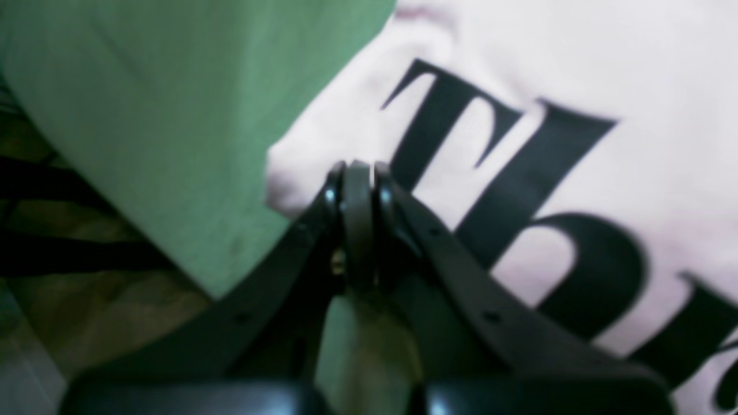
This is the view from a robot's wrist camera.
Prompt: how about point (x=640, y=80), is it farther than 20 cm from the camera
Response: nope

Prompt: How much farther than point (x=622, y=92) is point (x=68, y=318) from the camera? A rough figure will do.
Response: 96 cm

Prompt: Camera distance of the lettering near (x=519, y=190)? A rough figure will do.
Response: 13 cm

Prompt: Depth to point (x=129, y=206), please. A rough figure will do.
Response: 17 cm

Prompt: Farther one, point (x=461, y=143) or point (x=101, y=32)?
Response: point (x=101, y=32)

Prompt: distance camera point (x=571, y=282)
A rough figure will do.
Response: 12 cm

Prompt: Estimate the real-world distance between point (x=68, y=318) and the lettering near (x=519, y=190). A rough figure will do.
Response: 151 cm

